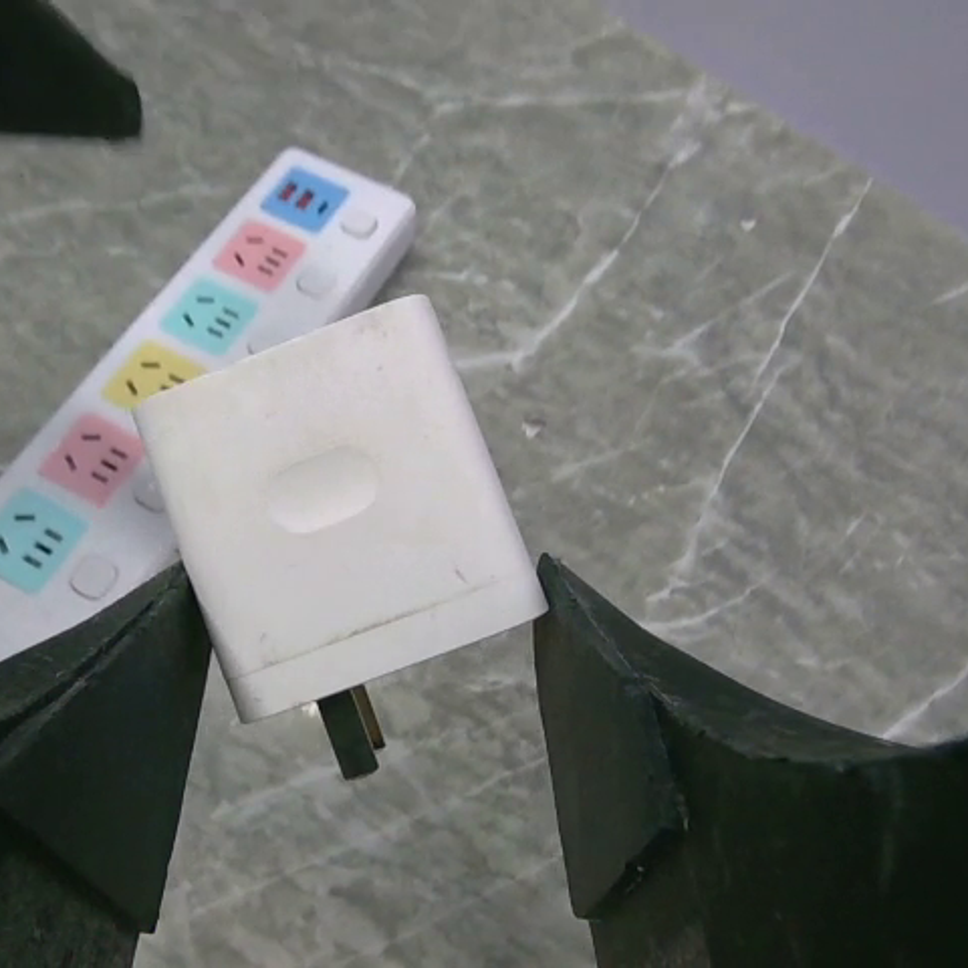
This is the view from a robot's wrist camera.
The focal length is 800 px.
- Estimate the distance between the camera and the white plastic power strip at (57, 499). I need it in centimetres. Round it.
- Around 32 cm
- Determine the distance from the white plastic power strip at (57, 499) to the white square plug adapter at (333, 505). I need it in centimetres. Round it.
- Around 23 cm
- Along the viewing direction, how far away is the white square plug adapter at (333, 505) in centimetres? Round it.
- Around 13 cm
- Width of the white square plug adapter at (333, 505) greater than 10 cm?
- No
